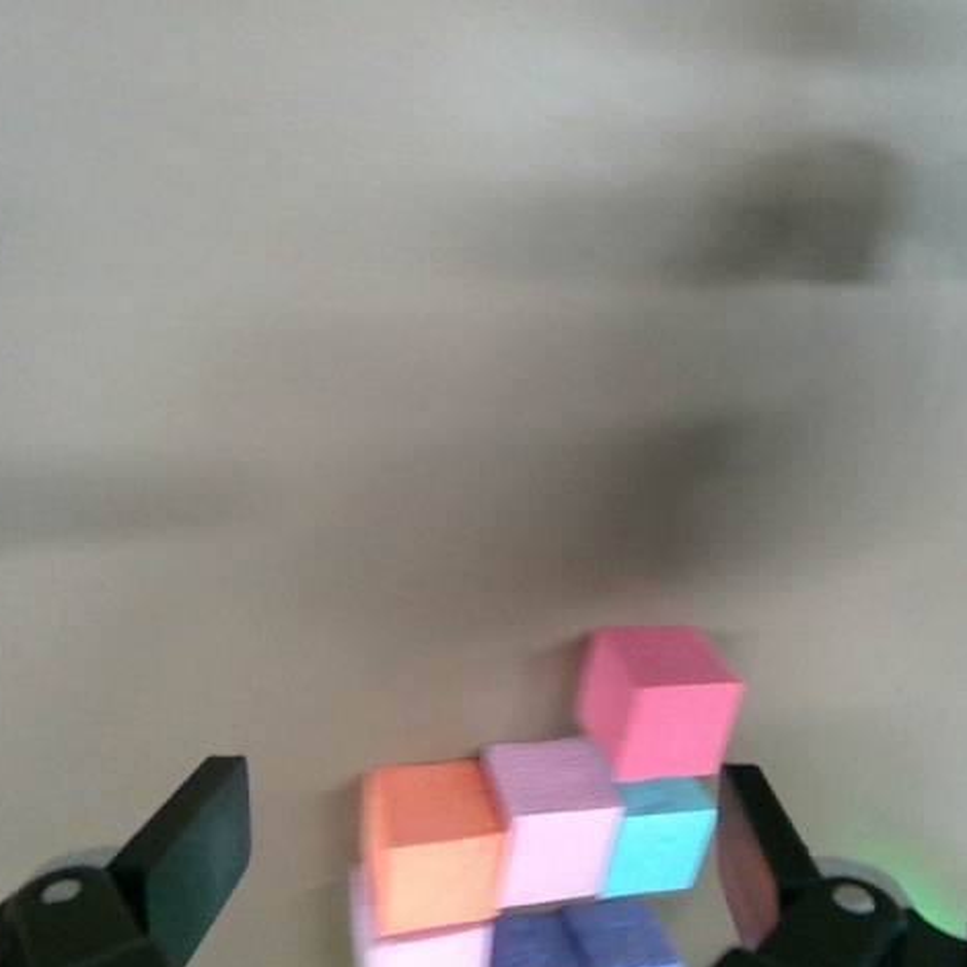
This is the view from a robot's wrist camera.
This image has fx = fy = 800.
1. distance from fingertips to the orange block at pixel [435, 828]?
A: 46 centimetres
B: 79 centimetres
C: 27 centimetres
C: 27 centimetres
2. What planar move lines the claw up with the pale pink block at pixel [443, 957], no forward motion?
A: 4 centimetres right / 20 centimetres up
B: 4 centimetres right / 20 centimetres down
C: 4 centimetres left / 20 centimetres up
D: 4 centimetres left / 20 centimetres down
D: 4 centimetres left / 20 centimetres down
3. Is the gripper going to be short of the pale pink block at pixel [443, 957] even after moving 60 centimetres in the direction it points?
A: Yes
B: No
B: No
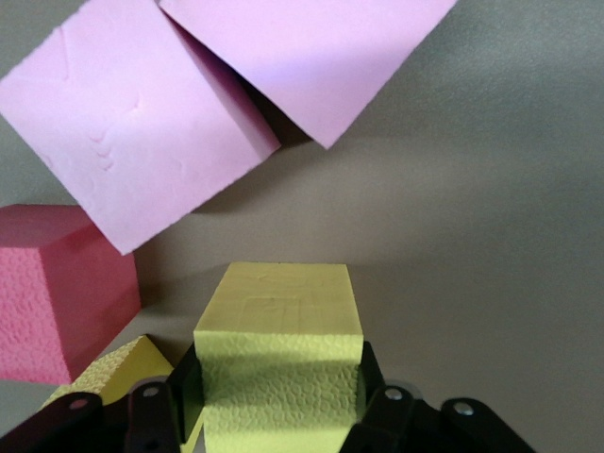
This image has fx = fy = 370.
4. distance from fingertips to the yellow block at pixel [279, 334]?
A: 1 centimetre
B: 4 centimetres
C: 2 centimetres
B: 4 centimetres
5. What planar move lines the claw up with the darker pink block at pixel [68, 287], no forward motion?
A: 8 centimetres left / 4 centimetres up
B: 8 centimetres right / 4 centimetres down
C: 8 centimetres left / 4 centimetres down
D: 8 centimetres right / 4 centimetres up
A: 8 centimetres left / 4 centimetres up
